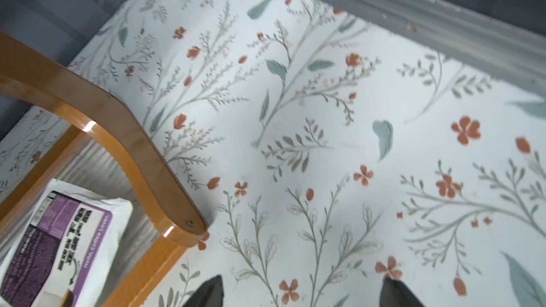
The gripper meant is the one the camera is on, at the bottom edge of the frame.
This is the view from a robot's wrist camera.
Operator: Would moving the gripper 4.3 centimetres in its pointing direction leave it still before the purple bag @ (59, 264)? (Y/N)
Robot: Y
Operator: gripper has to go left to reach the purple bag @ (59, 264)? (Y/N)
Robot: Y
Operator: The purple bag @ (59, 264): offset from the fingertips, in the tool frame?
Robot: left by 18.3 centimetres, down by 7.3 centimetres and forward by 7.3 centimetres
